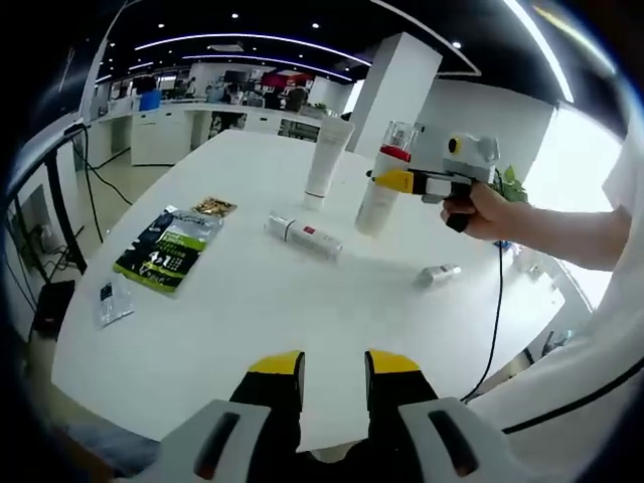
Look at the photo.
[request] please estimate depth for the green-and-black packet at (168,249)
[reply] 8.7 inches from the camera.
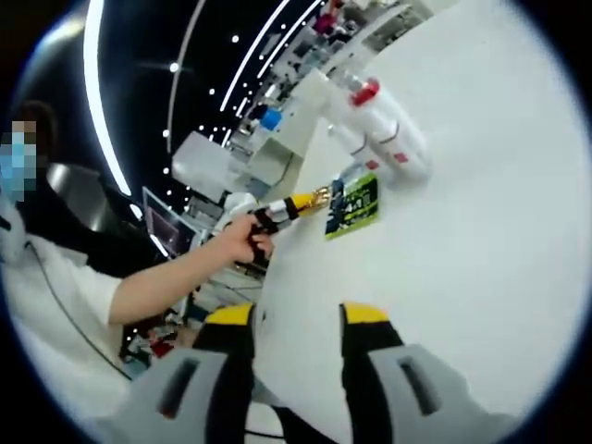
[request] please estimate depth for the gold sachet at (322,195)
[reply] 16.7 inches from the camera.
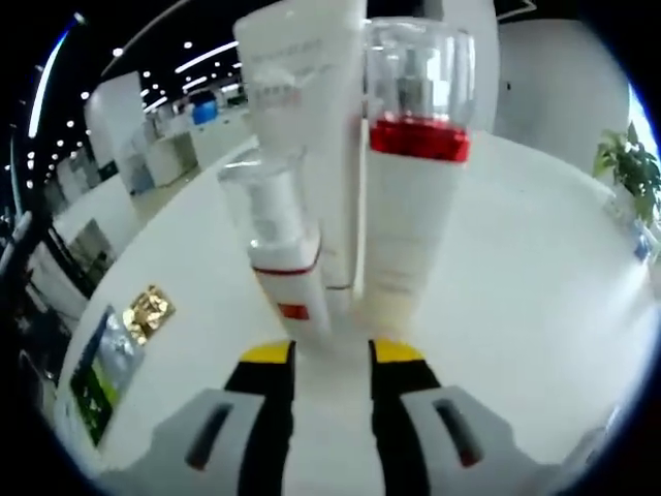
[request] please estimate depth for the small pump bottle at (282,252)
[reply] 3.0 inches from the camera.
